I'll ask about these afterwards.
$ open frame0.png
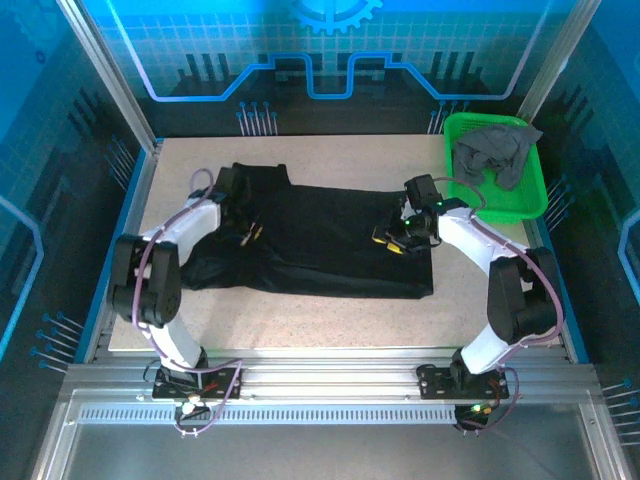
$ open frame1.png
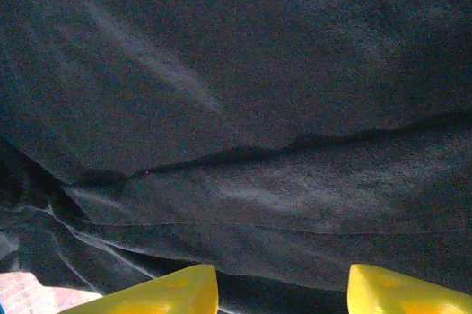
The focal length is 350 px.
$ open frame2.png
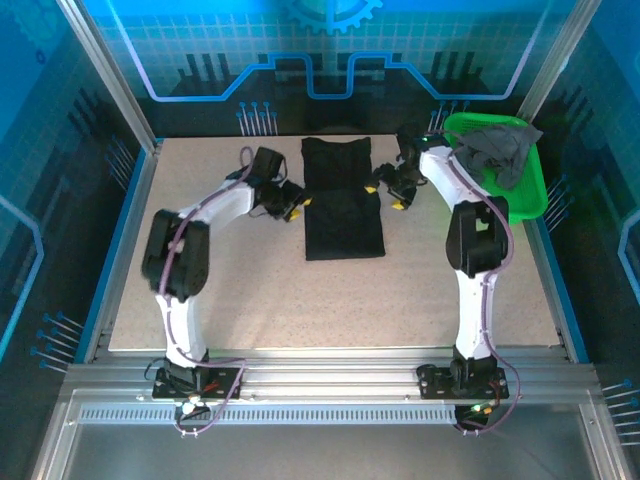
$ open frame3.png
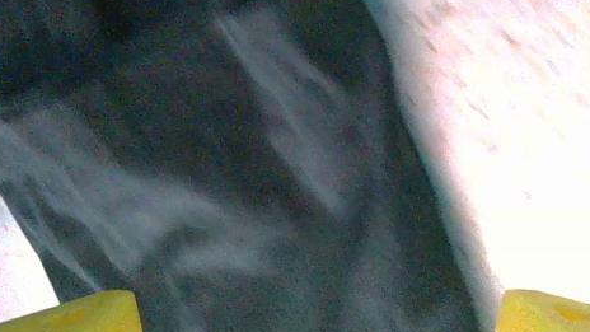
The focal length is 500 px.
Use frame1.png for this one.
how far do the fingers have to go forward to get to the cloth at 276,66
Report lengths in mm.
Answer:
89 millimetres
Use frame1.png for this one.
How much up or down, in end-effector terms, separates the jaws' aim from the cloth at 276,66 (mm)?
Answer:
36 millimetres up
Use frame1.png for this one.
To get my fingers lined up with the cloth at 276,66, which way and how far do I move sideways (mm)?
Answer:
2 millimetres to the left
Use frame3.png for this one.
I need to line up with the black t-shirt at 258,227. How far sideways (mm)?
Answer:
19 millimetres to the left
